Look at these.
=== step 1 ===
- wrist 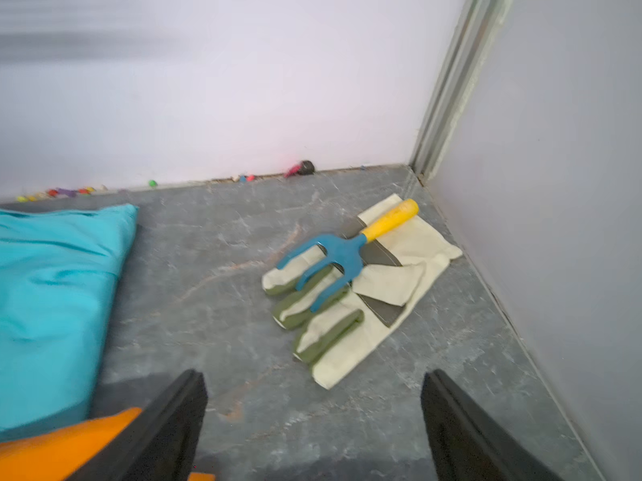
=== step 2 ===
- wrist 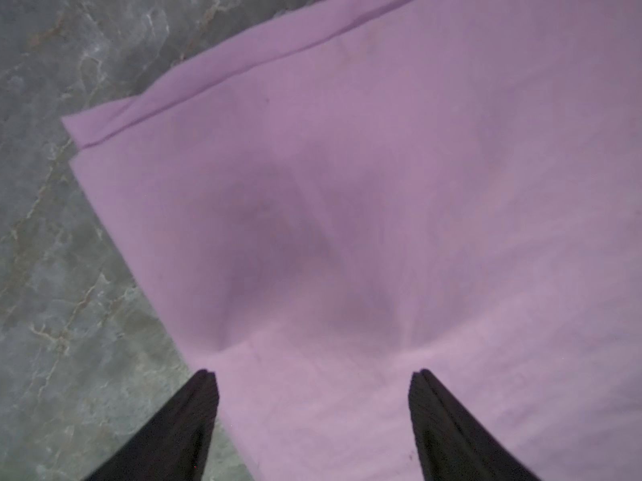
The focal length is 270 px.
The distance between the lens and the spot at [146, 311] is 13.8 cm.
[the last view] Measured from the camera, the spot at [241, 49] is 11.1 cm away.
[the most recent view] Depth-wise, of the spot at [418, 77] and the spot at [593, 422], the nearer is the spot at [418, 77].
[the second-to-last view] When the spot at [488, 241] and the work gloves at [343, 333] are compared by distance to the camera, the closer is the work gloves at [343, 333].
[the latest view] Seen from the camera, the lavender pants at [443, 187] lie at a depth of 11.2 cm.
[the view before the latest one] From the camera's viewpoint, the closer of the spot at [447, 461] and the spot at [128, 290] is the spot at [447, 461].
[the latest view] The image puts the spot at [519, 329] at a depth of 12.0 cm.
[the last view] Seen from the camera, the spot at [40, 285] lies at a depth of 13.0 cm.
